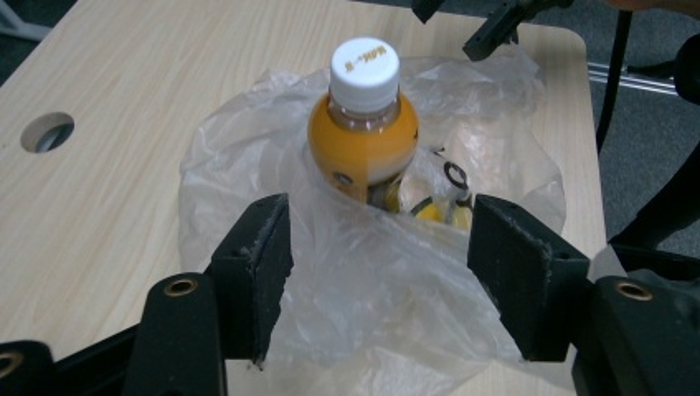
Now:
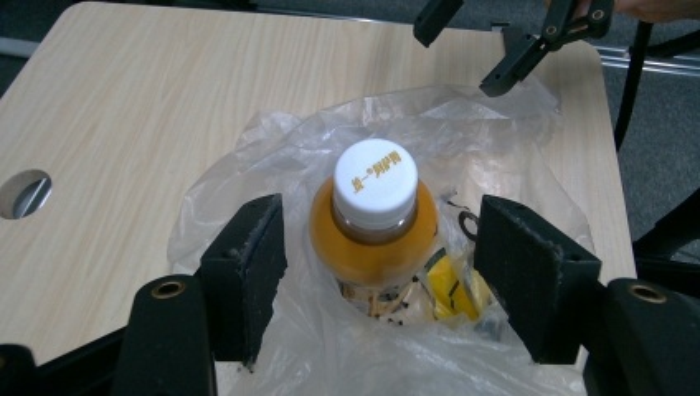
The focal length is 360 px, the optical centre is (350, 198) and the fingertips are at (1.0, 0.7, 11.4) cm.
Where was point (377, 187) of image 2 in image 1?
[365, 70]
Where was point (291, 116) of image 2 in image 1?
[298, 76]
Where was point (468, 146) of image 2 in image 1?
[457, 109]
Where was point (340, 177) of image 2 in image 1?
[336, 61]
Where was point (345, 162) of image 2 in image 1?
[341, 51]
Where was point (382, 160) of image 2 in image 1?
[370, 51]
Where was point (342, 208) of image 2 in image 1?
[336, 93]
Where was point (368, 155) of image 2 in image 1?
[360, 47]
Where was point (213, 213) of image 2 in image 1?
[222, 143]
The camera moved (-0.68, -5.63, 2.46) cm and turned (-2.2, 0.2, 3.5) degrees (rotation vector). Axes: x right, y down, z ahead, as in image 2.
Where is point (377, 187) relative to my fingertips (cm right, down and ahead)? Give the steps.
In image 1: (365, 70)
Lens distortion: small
Corrected for the turn = (365, 70) rotated by (2.2, -0.2, -3.5) degrees = (356, 54)
Parallax in y = 54 - 187 = -133 px
Pixels from centre = 54 - 198 = -144 px
Depth = (focal length * move down - pixels from centre * move ahead) / parallax = (360 * (-5.63) - (-144) * 2.46) / (-133) = (-2026.8 - (-354.24)) / (-133) = -1672.56 / (-133) = 12.6 cm
Right of the camera = (x - centre x) * depth / focal length = (377 - 350) * 12.6 / 360 = 0.9 cm
Down from the camera = (y - centre y) * depth / focal length = (187 - 198) * 12.6 / 360 = -0.4 cm
From the fingertips = (right, down, depth) - fingertips = (0.9, -0.4, 12.6) - (1.0, 0.7, 11.4) = (-0.1, -1.1, 1.2) cm
Between the fingers? no
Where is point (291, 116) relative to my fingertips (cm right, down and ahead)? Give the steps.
In image 1: (298, 76)
Lens distortion: small
Corrected for the turn = (298, 76) rotated by (2.2, -0.2, -3.5) degrees = (288, 64)
Parallax in y = 64 - 116 = -52 px
Pixels from centre = 64 - 198 = -134 px
Depth = (focal length * move down - pixels from centre * move ahead) / parallax = (360 * (-5.63) - (-134) * 2.46) / (-52) = (-2026.8 - (-329.64)) / (-52) = -1697.16 / (-52) = 32.6 cm
Right of the camera = (x - centre x) * depth / focal length = (291 - 350) * 32.6 / 360 = -5.3 cm
Down from the camera = (y - centre y) * depth / focal length = (116 - 198) * 32.6 / 360 = -7.4 cm
From the fingertips = (right, down, depth) - fingertips = (-5.3, -7.4, 32.6) - (1.0, 0.7, 11.4) = (-6.3, -8.1, 21.2) cm
Between the fingers? no
